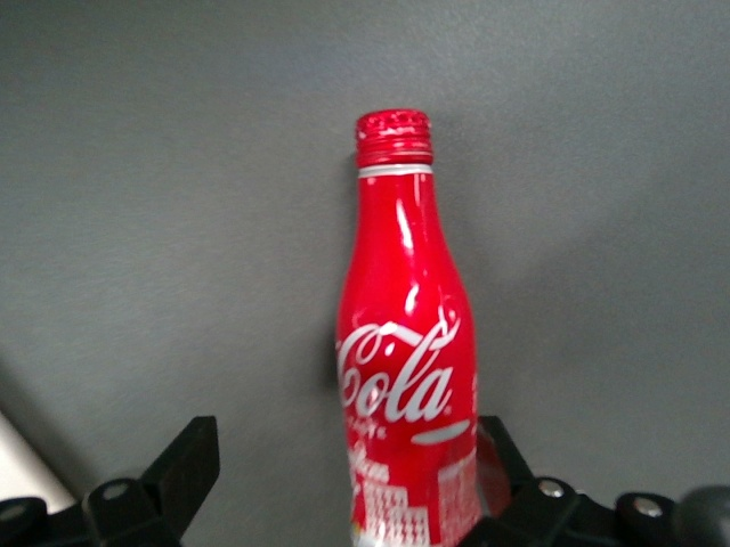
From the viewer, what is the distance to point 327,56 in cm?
17.6

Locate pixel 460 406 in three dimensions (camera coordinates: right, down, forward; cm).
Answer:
(2.9, 4.3, 14.2)

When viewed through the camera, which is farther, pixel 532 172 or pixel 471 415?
pixel 532 172

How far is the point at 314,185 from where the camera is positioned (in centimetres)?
18.1

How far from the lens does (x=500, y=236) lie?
18.6cm

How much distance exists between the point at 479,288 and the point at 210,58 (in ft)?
0.48

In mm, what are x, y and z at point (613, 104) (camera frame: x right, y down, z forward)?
(102, -71, 183)

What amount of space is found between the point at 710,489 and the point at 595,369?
7.1cm

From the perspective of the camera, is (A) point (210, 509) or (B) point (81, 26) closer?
(B) point (81, 26)

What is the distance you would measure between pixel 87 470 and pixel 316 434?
0.331 feet

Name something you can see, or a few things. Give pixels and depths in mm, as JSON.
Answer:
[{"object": "bottle", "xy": [405, 342], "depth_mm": 136}]

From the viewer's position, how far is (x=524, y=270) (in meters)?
0.19

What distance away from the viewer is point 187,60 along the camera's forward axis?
0.572 feet

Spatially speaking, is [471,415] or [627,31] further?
[627,31]

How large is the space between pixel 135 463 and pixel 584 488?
0.20 meters

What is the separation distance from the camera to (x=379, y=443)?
0.14 m

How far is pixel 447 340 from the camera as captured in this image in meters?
0.14

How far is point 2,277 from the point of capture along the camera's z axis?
18.0 centimetres
